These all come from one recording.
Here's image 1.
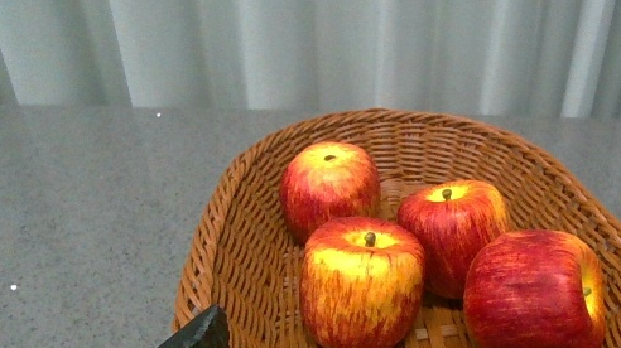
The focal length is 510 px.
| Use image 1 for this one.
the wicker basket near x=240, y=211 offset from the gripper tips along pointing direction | 20.5 cm |
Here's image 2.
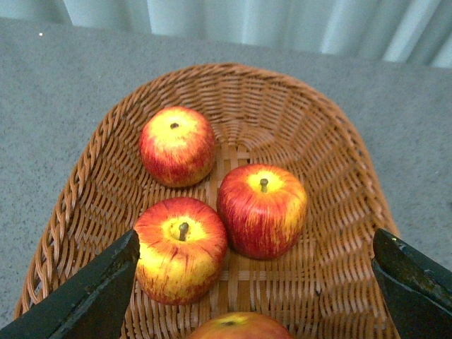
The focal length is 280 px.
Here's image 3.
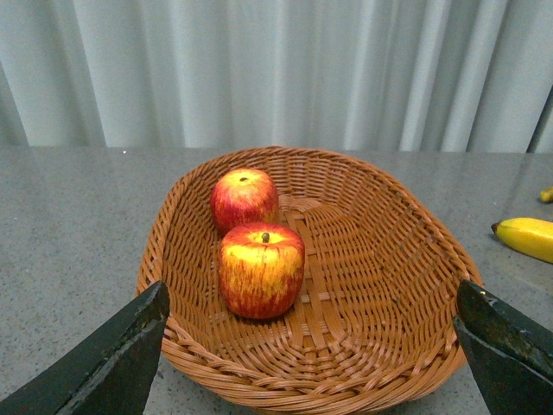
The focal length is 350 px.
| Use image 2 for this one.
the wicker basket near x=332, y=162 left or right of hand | Right |
